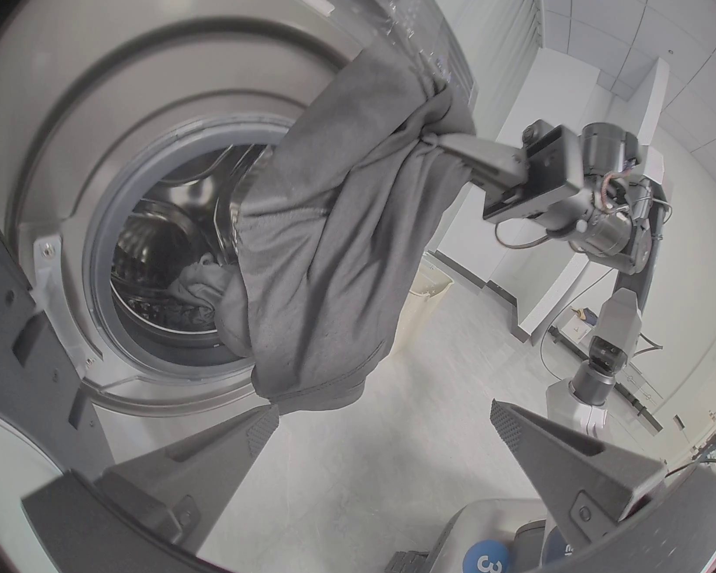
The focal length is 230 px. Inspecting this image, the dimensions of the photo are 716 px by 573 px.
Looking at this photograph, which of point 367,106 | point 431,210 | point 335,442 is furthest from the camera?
point 335,442

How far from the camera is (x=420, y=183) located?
13.7cm

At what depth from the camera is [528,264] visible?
209.5 centimetres

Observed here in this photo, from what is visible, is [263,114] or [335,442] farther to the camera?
[335,442]

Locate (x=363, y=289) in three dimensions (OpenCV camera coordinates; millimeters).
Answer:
(3, 2, 137)

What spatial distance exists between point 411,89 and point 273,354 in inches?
7.46

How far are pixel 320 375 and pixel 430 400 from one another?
788 mm

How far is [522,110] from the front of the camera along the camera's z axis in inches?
60.83

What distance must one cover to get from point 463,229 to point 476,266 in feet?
1.44

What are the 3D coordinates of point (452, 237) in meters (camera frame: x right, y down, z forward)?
(1.053, -0.557, 2.366)

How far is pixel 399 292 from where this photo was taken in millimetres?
145

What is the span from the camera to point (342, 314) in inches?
5.40

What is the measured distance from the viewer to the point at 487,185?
6.29 inches

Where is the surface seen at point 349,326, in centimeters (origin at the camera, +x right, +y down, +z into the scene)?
(-0.5, 2.4, 13.9)

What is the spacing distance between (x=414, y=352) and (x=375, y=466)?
0.56 metres

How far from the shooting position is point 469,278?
2.38 metres

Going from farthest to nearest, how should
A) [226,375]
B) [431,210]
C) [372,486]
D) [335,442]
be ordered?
[335,442]
[372,486]
[226,375]
[431,210]

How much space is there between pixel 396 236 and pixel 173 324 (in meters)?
0.42

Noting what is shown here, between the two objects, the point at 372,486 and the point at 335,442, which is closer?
the point at 372,486

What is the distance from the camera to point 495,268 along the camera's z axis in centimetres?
218.9

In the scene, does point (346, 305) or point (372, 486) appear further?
point (372, 486)

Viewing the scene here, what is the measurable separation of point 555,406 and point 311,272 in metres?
0.52

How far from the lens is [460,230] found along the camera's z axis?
2.29m
